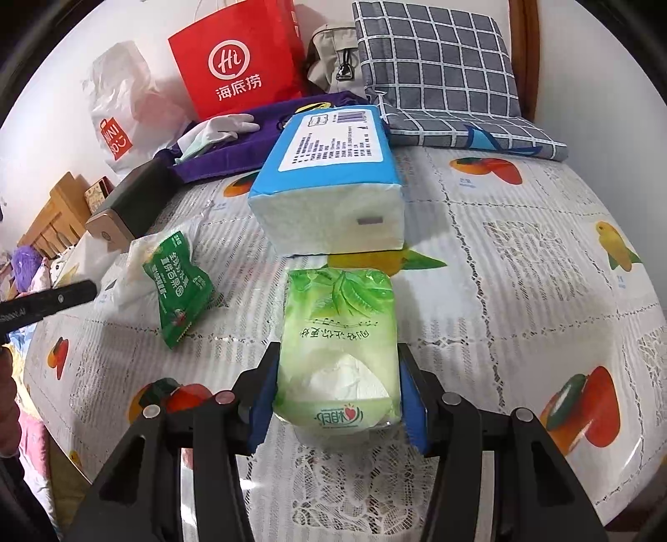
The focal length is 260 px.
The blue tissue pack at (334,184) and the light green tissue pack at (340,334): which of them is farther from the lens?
blue tissue pack

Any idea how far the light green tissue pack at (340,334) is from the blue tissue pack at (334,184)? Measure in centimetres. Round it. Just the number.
8

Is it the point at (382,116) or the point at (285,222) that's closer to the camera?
point at (285,222)

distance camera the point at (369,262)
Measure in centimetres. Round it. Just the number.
16

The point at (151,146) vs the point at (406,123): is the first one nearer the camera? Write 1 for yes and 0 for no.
0

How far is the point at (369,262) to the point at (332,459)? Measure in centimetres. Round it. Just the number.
12

